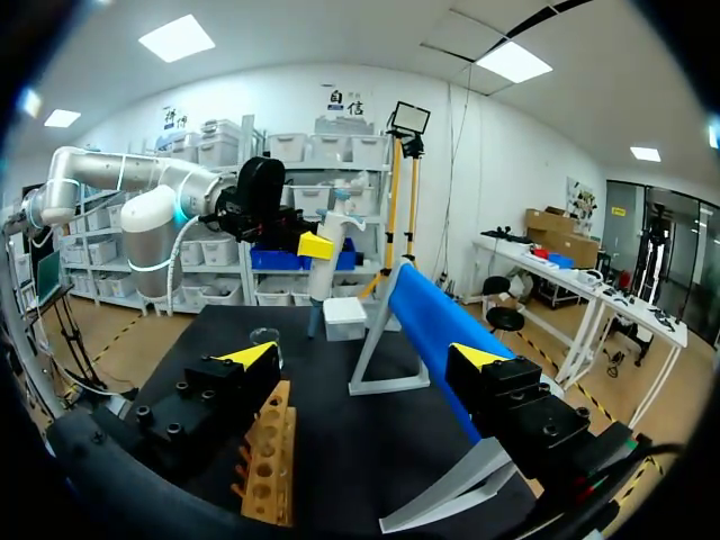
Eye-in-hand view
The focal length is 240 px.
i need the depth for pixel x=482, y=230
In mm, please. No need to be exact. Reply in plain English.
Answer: Its depth is about 2661 millimeters.
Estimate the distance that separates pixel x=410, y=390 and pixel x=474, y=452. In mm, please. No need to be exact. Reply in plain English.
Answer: Close to 341 millimeters.
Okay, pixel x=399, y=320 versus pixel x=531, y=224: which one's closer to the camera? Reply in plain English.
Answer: Pretty sure it's pixel x=399, y=320.
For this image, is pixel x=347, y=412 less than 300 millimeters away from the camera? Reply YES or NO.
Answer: NO.
